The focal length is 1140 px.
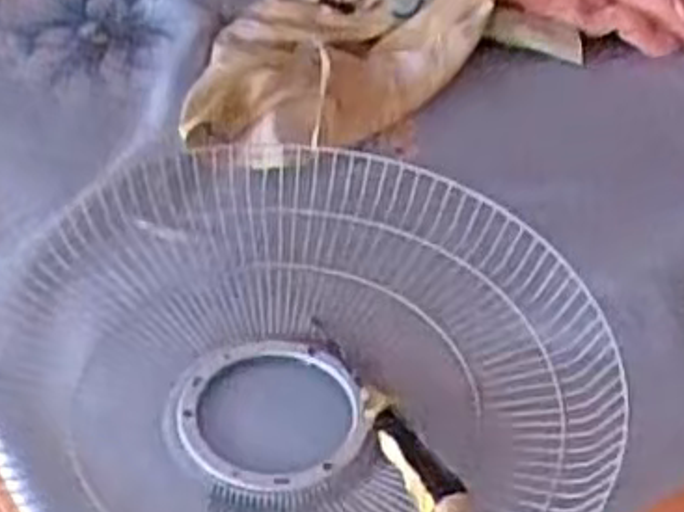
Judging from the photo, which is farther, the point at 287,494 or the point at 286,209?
the point at 286,209

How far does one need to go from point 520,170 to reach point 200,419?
37.5cm

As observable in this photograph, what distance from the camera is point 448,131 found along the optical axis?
39.01 inches

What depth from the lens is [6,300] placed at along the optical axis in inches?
30.63

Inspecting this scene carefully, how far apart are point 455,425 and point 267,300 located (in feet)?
0.534

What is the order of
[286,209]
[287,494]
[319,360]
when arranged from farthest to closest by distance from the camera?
[286,209], [319,360], [287,494]

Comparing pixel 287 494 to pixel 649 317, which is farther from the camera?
pixel 649 317

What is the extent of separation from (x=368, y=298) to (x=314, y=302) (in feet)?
0.127

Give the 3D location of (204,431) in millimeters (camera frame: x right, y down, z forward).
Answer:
(-89, 112, 730)

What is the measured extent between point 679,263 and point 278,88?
0.364m

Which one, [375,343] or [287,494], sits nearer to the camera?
[287,494]

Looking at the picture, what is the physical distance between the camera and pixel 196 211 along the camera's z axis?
85.3cm

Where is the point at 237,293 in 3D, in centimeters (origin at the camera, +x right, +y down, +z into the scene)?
(-7.5, 2.6, 81.2)

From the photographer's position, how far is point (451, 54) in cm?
101.5

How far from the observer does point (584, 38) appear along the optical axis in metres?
1.044

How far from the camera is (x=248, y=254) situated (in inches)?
32.80

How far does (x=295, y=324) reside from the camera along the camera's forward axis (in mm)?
799

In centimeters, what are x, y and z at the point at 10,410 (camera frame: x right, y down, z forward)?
(-21.2, 9.9, 72.3)

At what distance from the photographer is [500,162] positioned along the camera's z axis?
38.81 inches

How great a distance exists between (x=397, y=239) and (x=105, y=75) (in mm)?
343

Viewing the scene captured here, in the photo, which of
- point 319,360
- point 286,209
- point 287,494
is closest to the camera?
point 287,494

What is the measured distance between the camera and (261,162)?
3.035 feet

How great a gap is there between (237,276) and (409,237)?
129 mm
